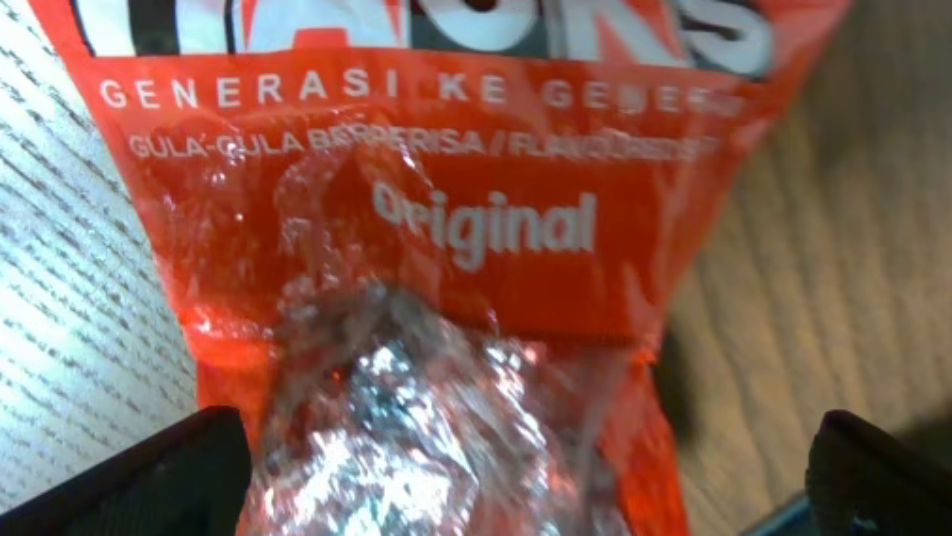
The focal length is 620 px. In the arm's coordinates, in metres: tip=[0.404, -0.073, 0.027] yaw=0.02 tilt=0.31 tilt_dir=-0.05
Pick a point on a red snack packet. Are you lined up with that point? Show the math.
Red snack packet: pixel (436, 89)
Going straight down, the gripper lands at: (508, 421)
Gap right in the picture: about -0.008 m
Gap up in the picture: about 0.053 m
Picture right, in the arm's axes = (cos(yaw), sin(yaw)) = (cos(0.02), sin(0.02)) = (1.000, 0.020)
Picture up, in the arm's axes = (-sin(yaw), cos(yaw)) = (-0.020, 1.000)
Move = gap right * picture right + gap up * picture up = -0.008 * (1.000, 0.020) + 0.053 * (-0.020, 1.000) = (-0.009, 0.053) m
New position = tip + move = (0.404, -0.073) + (-0.009, 0.053) = (0.395, -0.020) m
Length of the move = sqrt((-0.009)^2 + 0.053^2) = 0.054 m
Lined up (within 0.02 m)? 0.054 >= 0.02, so no
